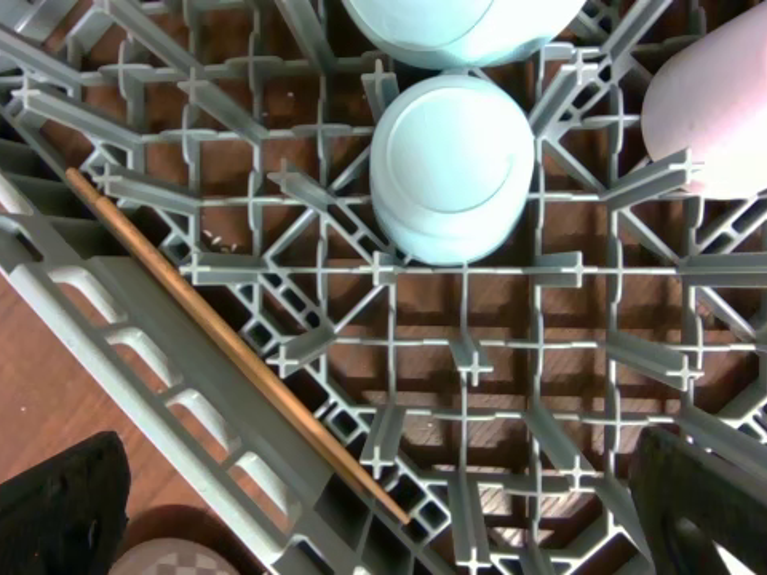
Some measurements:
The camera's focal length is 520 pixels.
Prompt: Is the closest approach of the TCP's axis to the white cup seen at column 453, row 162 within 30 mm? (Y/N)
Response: N

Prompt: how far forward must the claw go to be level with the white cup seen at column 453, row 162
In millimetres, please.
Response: I'd say 108 mm.

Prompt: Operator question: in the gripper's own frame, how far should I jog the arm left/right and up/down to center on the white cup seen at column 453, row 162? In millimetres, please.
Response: It's 29 mm right and 36 mm up.

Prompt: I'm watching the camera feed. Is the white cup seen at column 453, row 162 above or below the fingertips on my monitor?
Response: In the 2D image, the white cup seen at column 453, row 162 is above the fingertips.

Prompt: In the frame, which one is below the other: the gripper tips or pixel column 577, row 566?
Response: Pixel column 577, row 566 appears below the gripper tips in the frame.

